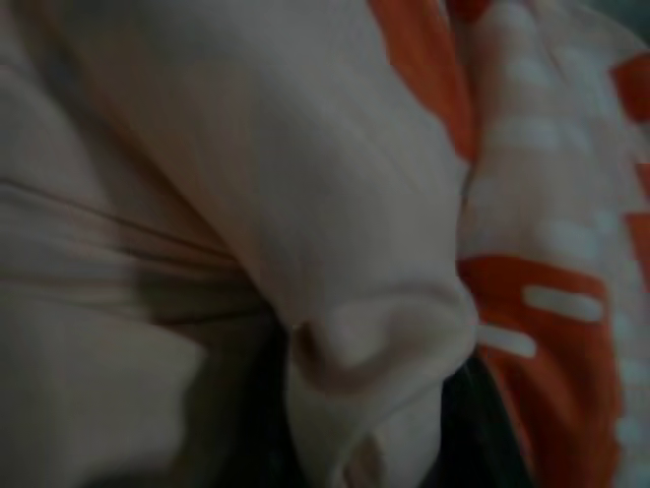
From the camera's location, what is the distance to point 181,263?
77mm

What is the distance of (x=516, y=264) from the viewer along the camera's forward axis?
0.295 ft

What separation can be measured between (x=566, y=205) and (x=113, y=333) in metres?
0.10

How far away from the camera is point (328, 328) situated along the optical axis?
0.06 meters

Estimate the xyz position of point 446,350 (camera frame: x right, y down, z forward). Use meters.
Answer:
(0.018, 0.016, 0.063)

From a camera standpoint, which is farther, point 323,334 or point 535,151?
point 535,151

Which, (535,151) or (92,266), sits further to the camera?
(535,151)

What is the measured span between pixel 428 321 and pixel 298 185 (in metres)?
0.03

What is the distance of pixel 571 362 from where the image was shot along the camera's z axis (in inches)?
3.33

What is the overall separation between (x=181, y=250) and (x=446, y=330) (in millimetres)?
48

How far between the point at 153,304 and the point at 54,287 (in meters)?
0.02

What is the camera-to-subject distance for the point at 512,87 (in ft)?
0.34

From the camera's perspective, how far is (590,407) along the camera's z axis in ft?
0.27

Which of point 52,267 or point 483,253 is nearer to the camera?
point 52,267

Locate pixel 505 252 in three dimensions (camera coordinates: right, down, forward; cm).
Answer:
(3.9, 0.2, 9.1)

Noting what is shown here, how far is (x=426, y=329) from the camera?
6.3cm

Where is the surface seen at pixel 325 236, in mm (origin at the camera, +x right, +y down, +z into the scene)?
(0, -1, 61)

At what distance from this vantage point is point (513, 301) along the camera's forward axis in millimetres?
88

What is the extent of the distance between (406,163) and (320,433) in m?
0.04

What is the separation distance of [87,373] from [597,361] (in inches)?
3.83

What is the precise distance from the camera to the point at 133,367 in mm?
73
